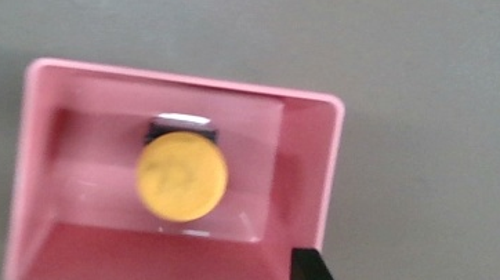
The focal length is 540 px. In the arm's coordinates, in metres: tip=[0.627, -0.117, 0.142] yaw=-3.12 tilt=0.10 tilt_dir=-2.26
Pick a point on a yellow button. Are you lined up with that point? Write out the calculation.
Yellow button: pixel (181, 174)
Where the gripper would land: (137, 198)
Offset right in the image ≈ 0.019 m
Offset up in the image ≈ 0.011 m
Image right, in the arm's axes = (cos(yaw), sin(yaw)) = (cos(-3.12), sin(-3.12)) = (-1.000, -0.022)
Image up, in the arm's axes = (-sin(yaw), cos(yaw)) = (0.022, -1.000)
Move = offset right × image right + offset up × image up = 0.019 × (-1.000, -0.022) + 0.011 × (0.022, -1.000) = (-0.019, -0.011) m
Goal = tip + move = (0.627, -0.117) + (-0.019, -0.011) = (0.608, -0.128) m
Length of the move = √((-0.019)² + (-0.011)²) = 0.022 m
Lined up (within 0.02 m)? 0.022 ≥ 0.02, so no
